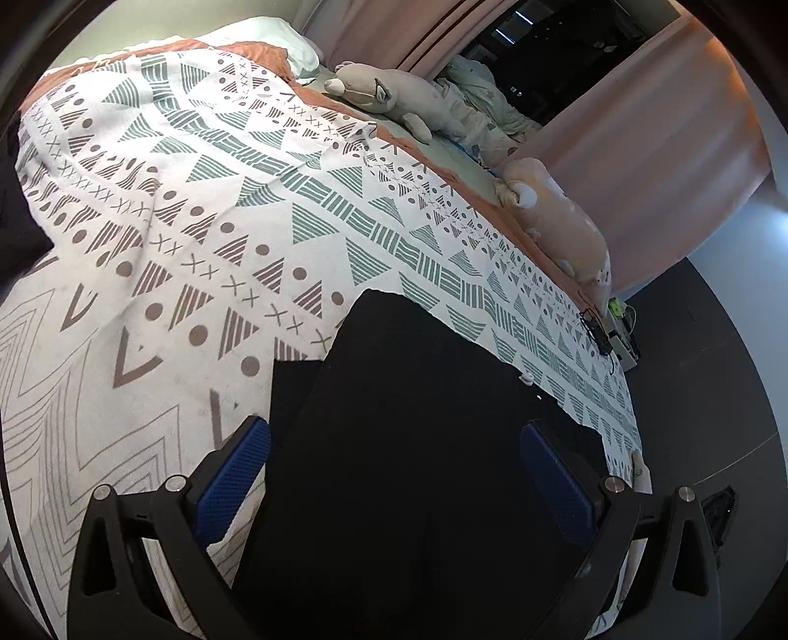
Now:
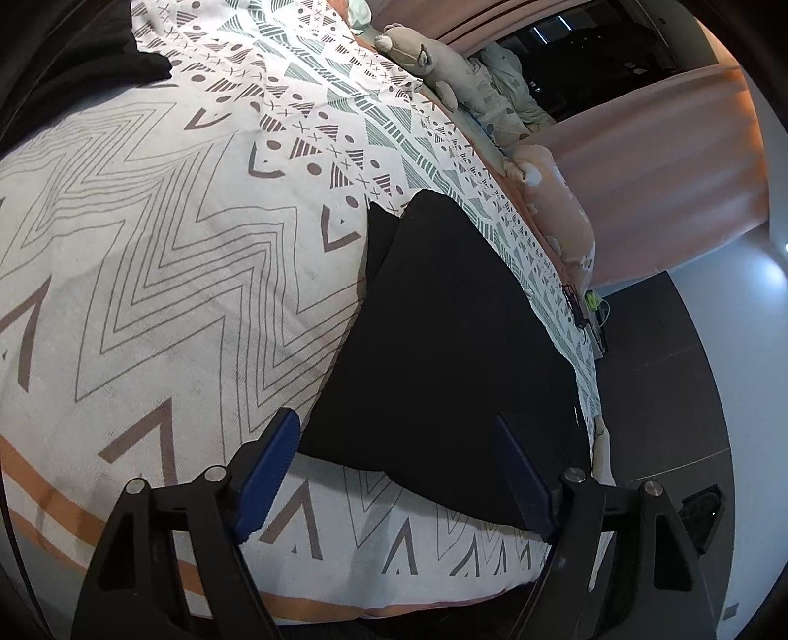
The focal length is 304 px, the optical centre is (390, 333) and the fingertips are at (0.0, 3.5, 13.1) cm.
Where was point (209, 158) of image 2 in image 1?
[73, 385]
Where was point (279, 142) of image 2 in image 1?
[161, 303]
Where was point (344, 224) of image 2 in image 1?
[238, 408]
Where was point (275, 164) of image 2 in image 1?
[152, 346]
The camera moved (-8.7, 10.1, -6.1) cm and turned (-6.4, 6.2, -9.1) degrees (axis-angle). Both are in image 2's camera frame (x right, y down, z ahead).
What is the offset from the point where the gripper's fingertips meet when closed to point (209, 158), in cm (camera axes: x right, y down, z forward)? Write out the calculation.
In image 1: (73, 385)
Lens distortion: too large to triangulate
Depth by eye ≈ 14.4 cm
Right of the camera ≈ -11.5 cm
Down from the camera ≈ -11.2 cm
From the fingertips = (right, down, depth) - fingertips = (-11.5, -11.2, 14.4) - (0.0, 3.5, 13.1) = (-11.5, -14.7, 1.3) cm
Between the fingers? no
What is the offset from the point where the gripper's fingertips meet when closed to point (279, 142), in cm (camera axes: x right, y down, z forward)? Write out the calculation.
In image 1: (161, 303)
Lens distortion: too large to triangulate
Depth by eye ≈ 21.2 cm
Right of the camera ≈ -9.7 cm
Down from the camera ≈ -16.7 cm
From the fingertips = (right, down, depth) - fingertips = (-9.7, -16.7, 21.2) - (0.0, 3.5, 13.1) = (-9.7, -20.2, 8.1) cm
Between the fingers? no
